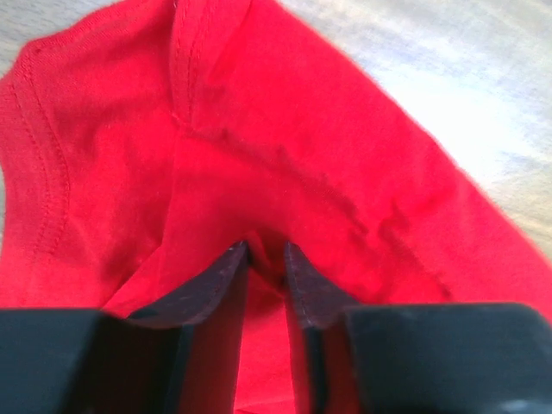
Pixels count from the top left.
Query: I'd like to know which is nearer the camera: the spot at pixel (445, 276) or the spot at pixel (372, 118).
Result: spot at pixel (372, 118)
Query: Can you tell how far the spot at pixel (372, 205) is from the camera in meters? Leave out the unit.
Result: 0.142
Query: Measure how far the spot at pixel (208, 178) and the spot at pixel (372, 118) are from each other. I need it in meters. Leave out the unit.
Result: 0.070
